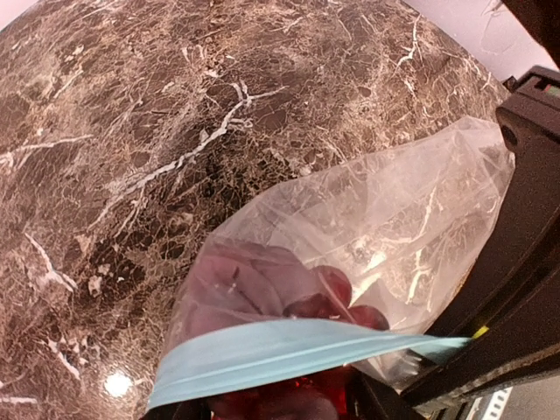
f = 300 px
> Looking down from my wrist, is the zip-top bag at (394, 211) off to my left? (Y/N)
N
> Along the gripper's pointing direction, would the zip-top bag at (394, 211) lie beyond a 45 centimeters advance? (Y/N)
N
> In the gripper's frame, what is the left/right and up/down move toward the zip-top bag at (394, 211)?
11.3 centimeters to the right and 2.4 centimeters down
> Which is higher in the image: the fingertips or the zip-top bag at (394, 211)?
the zip-top bag at (394, 211)
